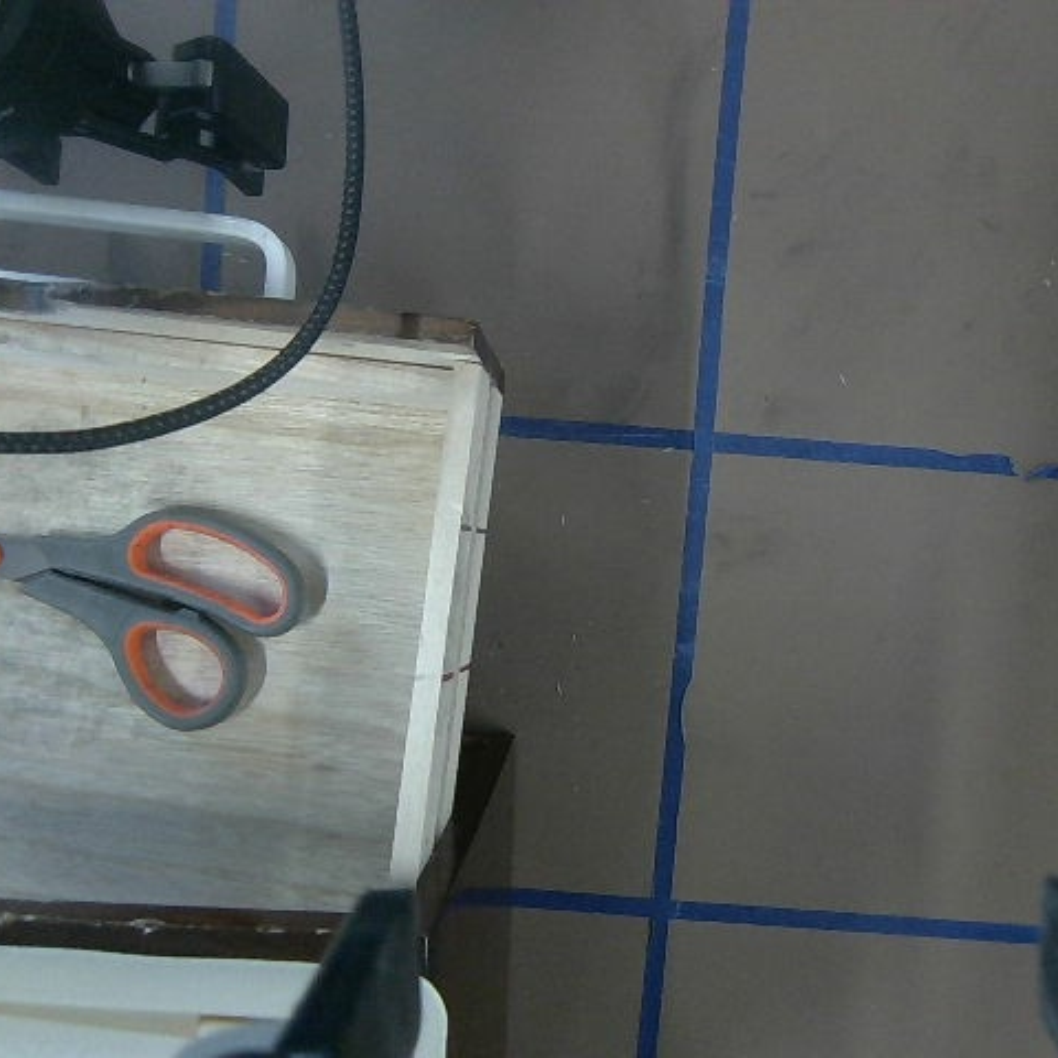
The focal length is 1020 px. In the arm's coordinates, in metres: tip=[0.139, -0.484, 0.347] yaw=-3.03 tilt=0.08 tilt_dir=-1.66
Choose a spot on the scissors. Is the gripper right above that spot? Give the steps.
Scissors: pixel (115, 583)
Going straight down, the gripper lands at: (666, 629)
Error right in the image ≈ -0.209 m
Error up in the image ≈ 0.040 m
Image right, in the arm's axes = (cos(yaw), sin(yaw)) = (cos(-3.03), sin(-3.03)) = (-0.994, -0.111)
Image up, in the arm's axes = (-sin(yaw), cos(yaw)) = (0.111, -0.994)
Move = error right × image right + error up × image up = -0.209 × (-0.994, -0.111) + 0.040 × (0.111, -0.994) = (0.212, -0.017) m
New position = tip + move = (0.139, -0.484) + (0.212, -0.017) = (0.351, -0.501) m
Distance to move = √(0.212² + (-0.017)²) = 0.213 m
Lined up (within 0.02 m)? 0.213 ≥ 0.02, so no
